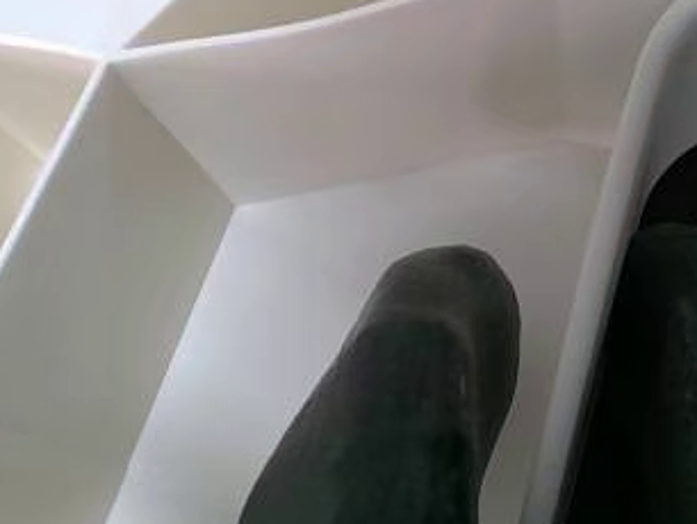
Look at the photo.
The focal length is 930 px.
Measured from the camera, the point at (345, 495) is 0.06 meters away.
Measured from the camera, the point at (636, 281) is 0.08 meters away.
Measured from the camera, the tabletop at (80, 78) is 0.12 meters away.
